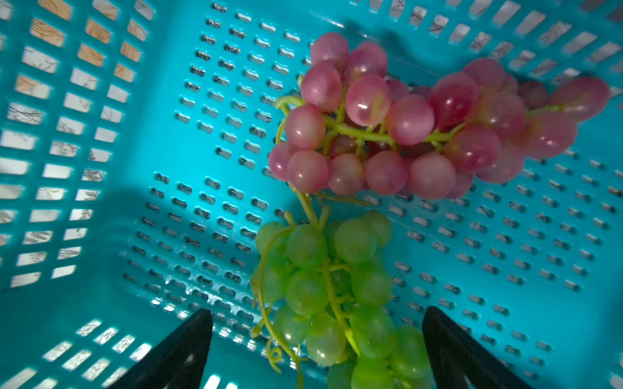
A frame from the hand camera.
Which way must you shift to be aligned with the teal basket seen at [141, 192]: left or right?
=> left
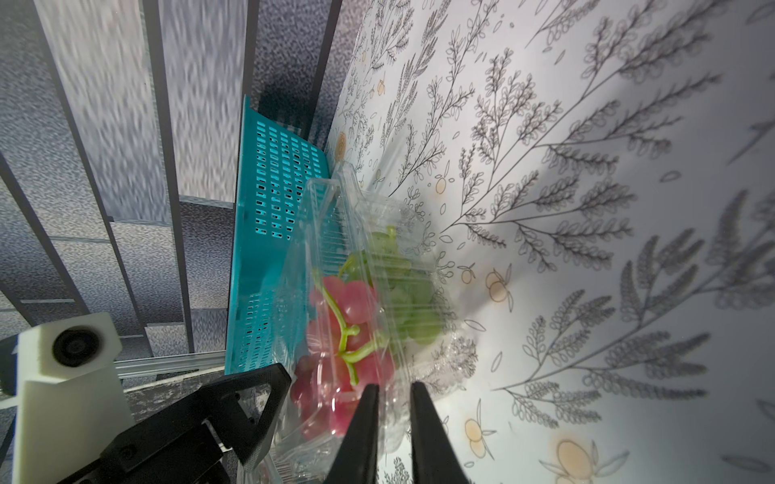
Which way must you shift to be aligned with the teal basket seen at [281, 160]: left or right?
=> left
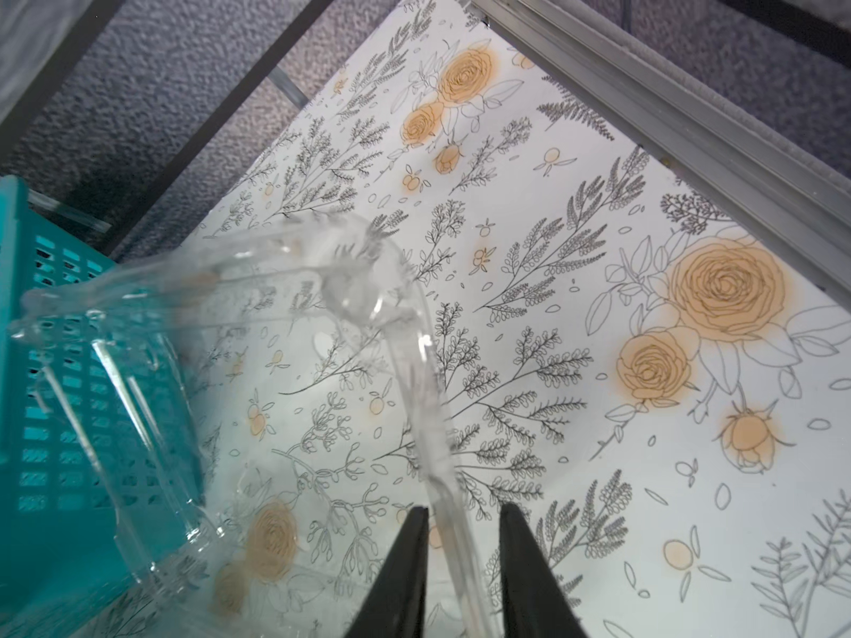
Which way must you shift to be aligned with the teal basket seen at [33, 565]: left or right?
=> left
